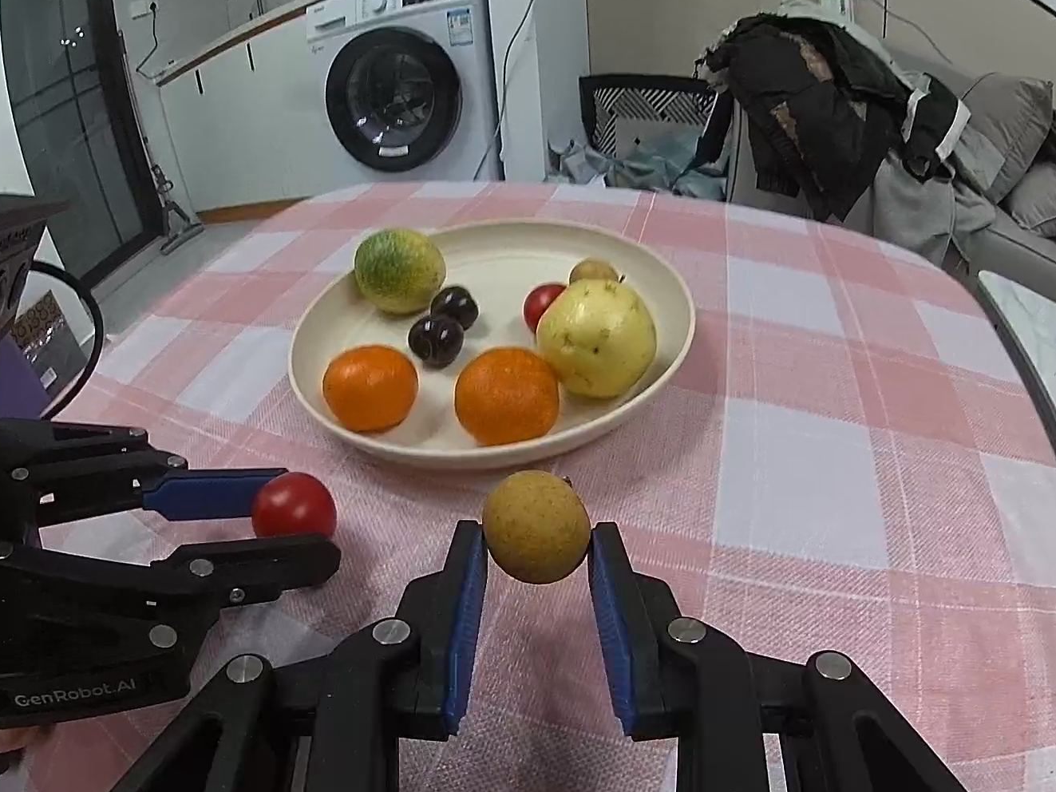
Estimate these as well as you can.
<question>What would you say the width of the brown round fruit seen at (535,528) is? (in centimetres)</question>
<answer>It measures about 2.4 centimetres.</answer>
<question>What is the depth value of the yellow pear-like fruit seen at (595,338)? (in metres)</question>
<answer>0.170 metres from the camera.</answer>
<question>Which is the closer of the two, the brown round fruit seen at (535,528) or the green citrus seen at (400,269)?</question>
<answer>I'd say the brown round fruit.</answer>
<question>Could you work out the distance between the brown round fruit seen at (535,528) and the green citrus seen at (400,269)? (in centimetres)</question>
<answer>17.7 centimetres or so.</answer>
